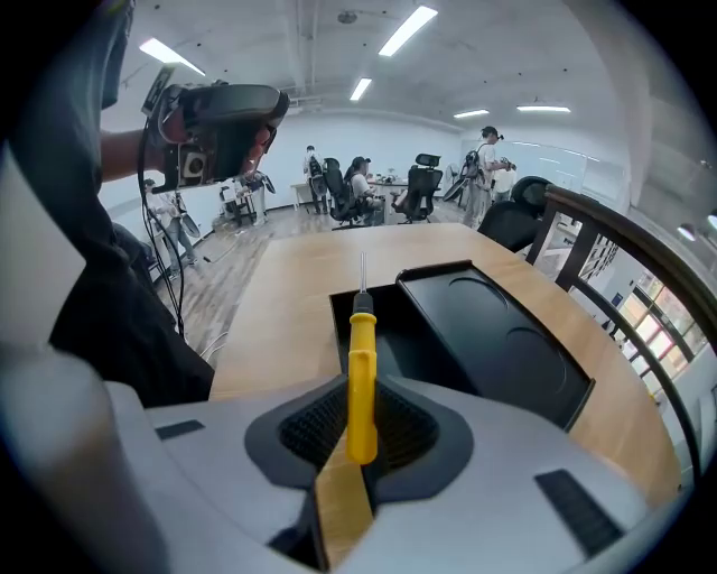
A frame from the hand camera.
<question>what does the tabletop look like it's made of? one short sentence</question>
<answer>It looks like light wood or a wood-look laminate.</answer>
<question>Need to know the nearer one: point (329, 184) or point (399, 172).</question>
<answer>point (329, 184)</answer>
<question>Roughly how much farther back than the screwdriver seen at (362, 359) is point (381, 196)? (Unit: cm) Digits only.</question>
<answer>244</answer>
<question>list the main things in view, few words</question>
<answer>screwdriver, gripper jaws, black box and lid, table, office chairs, people, railing, ceiling lights</answer>
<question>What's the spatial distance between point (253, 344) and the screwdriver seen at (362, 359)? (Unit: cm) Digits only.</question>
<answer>21</answer>
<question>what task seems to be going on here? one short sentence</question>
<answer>The gripper is holding a screwdriver over an open black box, probably to put it in or just after taking it out.</answer>
